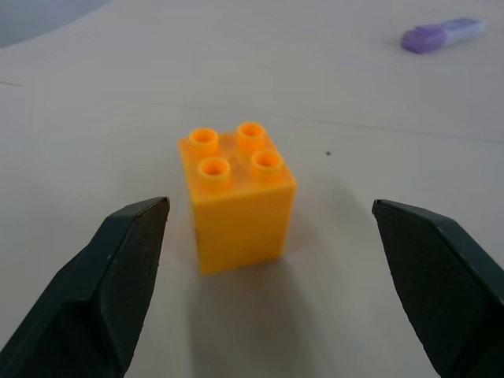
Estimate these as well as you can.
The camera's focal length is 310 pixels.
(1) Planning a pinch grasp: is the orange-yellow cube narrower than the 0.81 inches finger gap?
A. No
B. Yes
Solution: A.
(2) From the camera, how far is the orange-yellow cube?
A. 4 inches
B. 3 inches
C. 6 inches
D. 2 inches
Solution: A.
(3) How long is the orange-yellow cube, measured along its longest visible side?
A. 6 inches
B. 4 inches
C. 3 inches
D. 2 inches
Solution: D.
